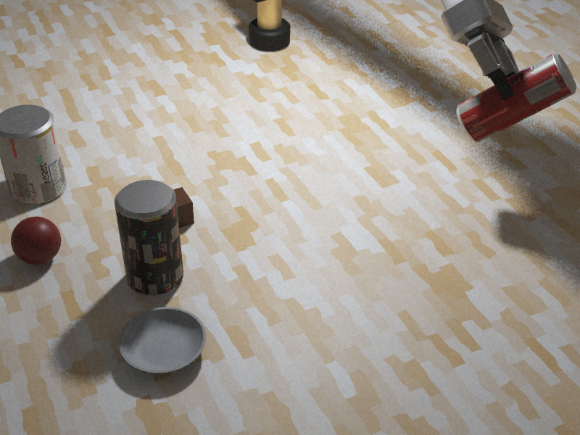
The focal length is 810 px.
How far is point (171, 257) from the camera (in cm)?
90.2
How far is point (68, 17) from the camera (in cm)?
146.2
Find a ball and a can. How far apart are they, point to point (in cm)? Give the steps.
Ball: pixel (35, 240), depth ≈ 92.9 cm
Can: pixel (525, 101), depth ≈ 94.7 cm
Difference in the image plane ≈ 58.7 cm
Depth difference = 94.7 − 92.9 = 1.8 cm
Total distance = √(difference in the image plane² + depth difference²) = √(58.7² + 1.8²) = 58.7 cm
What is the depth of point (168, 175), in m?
1.104
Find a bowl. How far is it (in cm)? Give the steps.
Pixel: (162, 339)
Edge pixels: (119, 340), (205, 340)
Size in the image = 205 − 119 = 86 px
True size ≈ 9.1 cm
Distance = focal length × true size ÷ size in the image = 810 × 9.1 ÷ 86 = 85.7 cm
